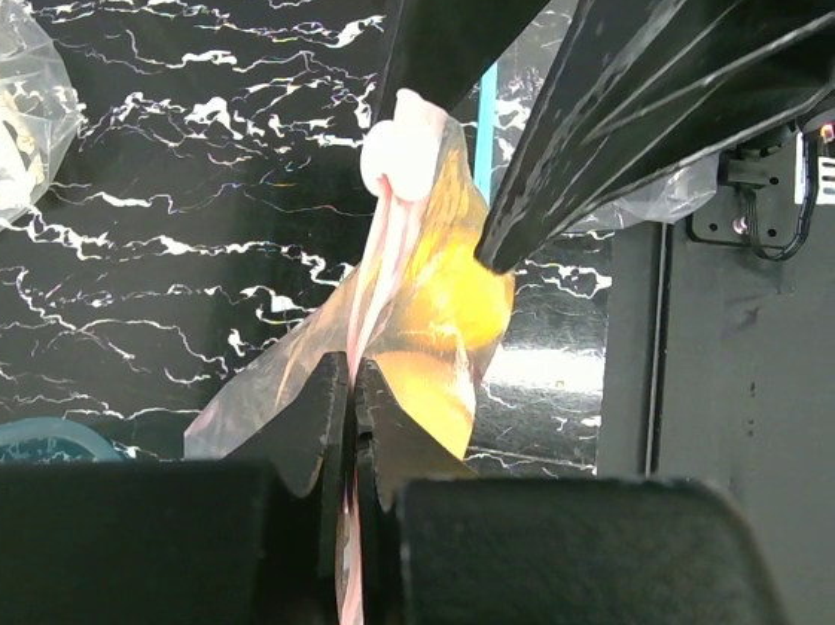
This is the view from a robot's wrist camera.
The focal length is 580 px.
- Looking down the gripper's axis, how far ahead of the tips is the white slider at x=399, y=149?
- 0.016 m
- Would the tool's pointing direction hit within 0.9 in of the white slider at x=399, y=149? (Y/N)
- N
